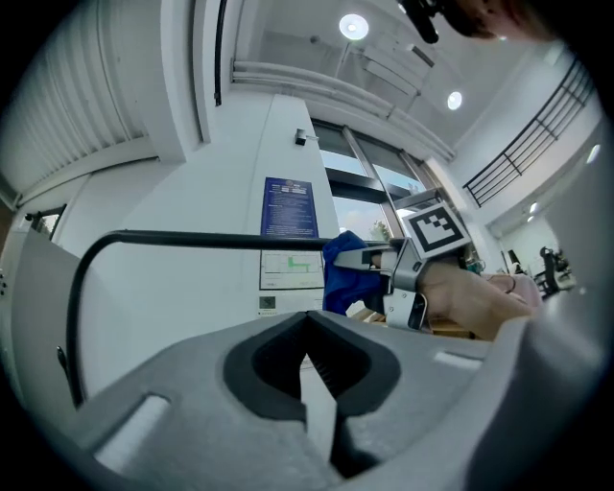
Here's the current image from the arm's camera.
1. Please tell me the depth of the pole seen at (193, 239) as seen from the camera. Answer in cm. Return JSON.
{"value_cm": 19.5}
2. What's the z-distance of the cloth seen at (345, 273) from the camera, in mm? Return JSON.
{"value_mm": 222}
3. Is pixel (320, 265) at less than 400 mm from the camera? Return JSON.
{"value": false}
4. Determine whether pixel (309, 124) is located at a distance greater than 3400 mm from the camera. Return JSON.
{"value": false}
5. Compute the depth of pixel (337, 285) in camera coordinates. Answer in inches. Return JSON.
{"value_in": 8.6}
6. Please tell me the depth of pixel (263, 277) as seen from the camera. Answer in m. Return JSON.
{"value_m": 0.598}
